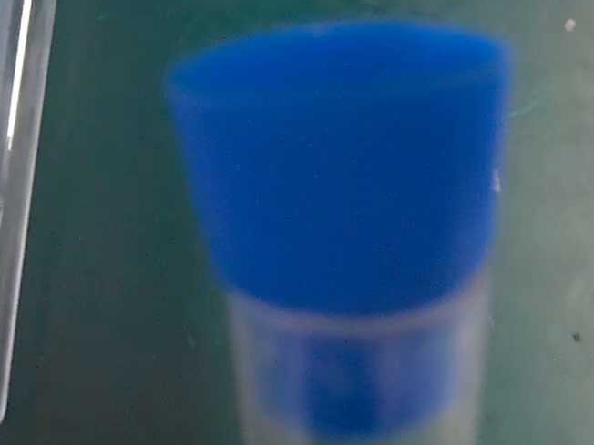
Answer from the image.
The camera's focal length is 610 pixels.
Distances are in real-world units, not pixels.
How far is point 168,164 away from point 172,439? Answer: 2.9 in.
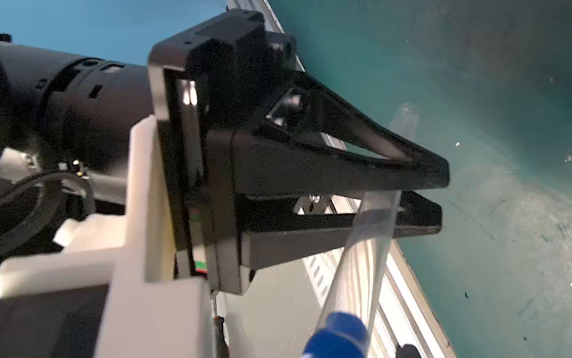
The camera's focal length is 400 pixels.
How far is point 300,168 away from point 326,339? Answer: 2.2 in.
